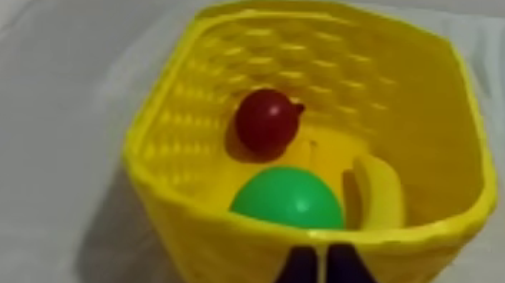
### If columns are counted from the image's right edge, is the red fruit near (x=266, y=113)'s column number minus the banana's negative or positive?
Positive.

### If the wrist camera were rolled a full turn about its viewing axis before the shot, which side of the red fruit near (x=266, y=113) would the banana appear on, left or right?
Right.

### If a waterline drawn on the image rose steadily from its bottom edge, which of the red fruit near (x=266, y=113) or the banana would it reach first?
The banana.

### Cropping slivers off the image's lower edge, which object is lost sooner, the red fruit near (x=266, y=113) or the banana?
The banana.

